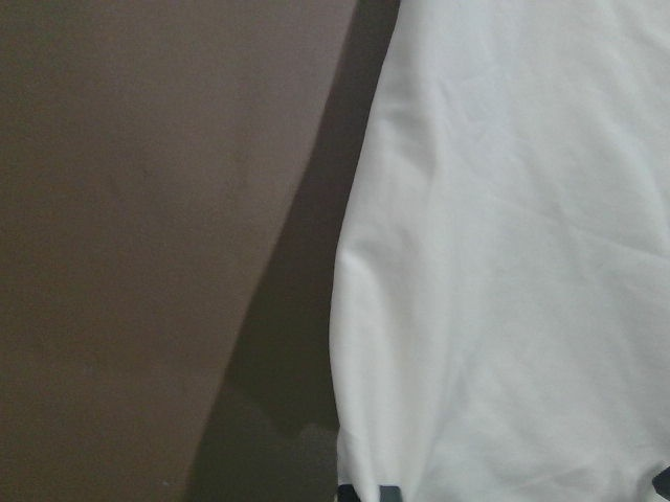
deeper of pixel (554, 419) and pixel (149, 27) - pixel (554, 419)
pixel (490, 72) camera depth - 228 millimeters
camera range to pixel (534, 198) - 234 millimeters
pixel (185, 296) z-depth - 199 millimeters
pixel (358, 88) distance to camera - 215 millimeters
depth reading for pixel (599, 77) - 243 millimeters
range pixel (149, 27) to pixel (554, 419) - 255 millimeters
